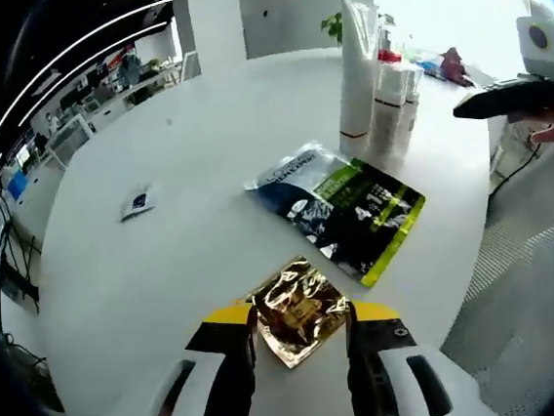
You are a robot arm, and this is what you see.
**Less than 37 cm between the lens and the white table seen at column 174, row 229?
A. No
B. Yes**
B.

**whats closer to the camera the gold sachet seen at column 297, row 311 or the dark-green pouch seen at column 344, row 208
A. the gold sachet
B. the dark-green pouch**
A.

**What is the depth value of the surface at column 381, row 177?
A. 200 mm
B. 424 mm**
A.

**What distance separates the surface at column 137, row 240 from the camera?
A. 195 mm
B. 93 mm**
A.

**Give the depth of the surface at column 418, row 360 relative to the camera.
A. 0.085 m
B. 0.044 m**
B.

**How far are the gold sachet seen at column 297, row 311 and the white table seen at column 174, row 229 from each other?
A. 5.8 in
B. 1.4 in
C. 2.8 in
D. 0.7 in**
A.

